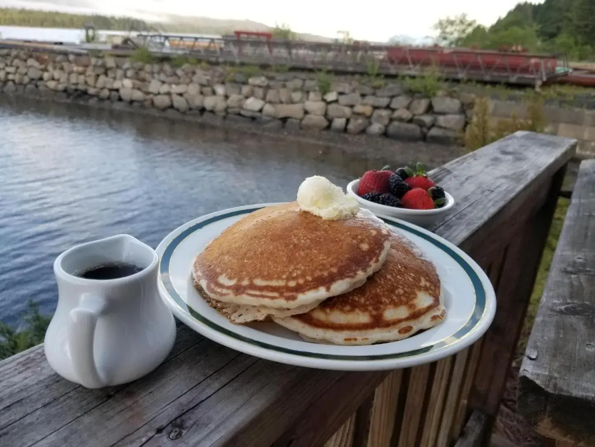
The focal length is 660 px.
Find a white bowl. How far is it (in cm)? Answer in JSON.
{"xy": [403, 212], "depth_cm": 68.0}
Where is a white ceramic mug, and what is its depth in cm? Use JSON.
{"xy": [108, 315], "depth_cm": 41.9}
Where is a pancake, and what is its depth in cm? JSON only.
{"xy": [291, 257], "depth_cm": 51.1}
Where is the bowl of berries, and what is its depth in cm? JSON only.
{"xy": [401, 195], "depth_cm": 72.3}
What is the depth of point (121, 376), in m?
0.42
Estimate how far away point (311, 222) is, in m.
0.54
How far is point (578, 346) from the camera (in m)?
0.50
